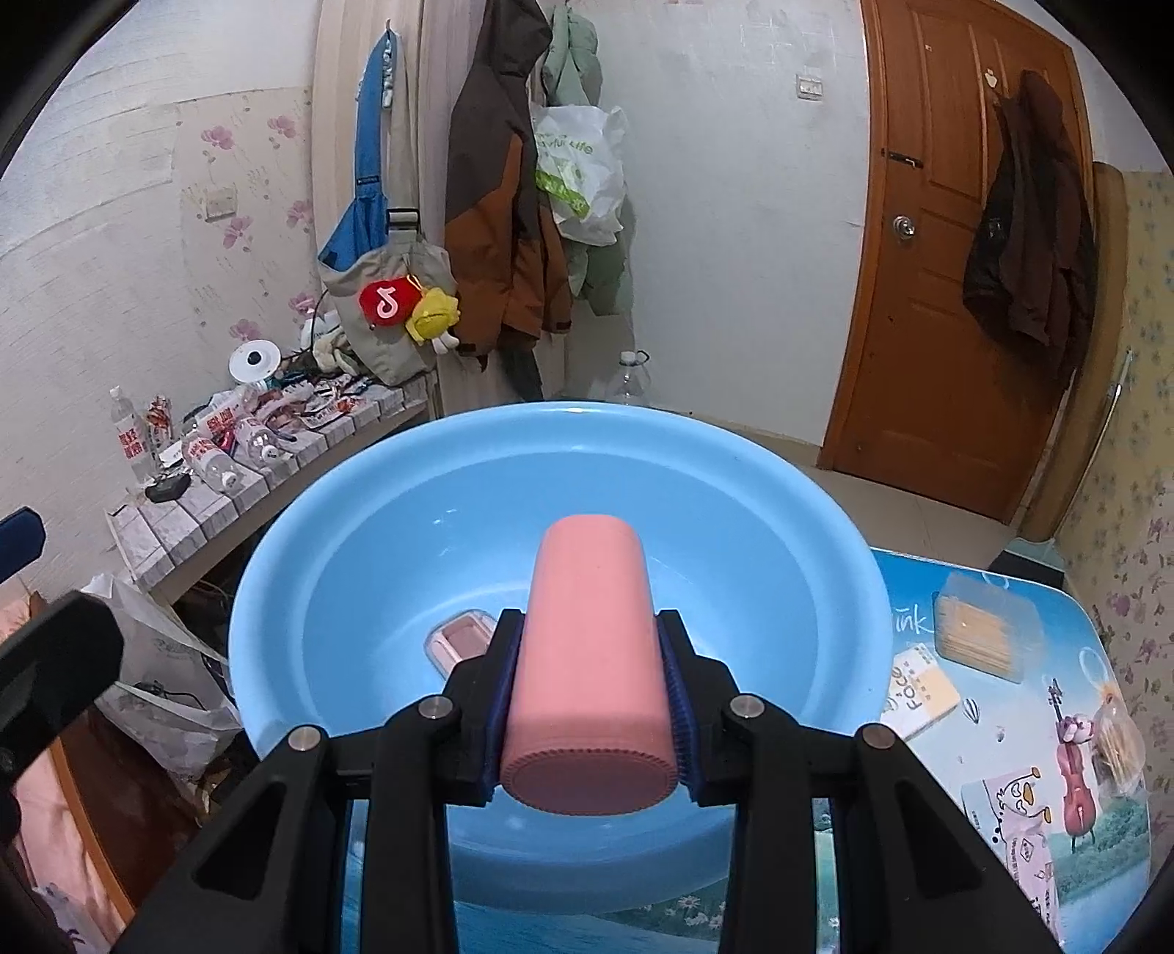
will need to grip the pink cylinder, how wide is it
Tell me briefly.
Best guess: 3.2 centimeters.
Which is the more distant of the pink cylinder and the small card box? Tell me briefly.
Looks like the small card box.
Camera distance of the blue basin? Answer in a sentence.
The blue basin sits about 18.0 centimeters away.
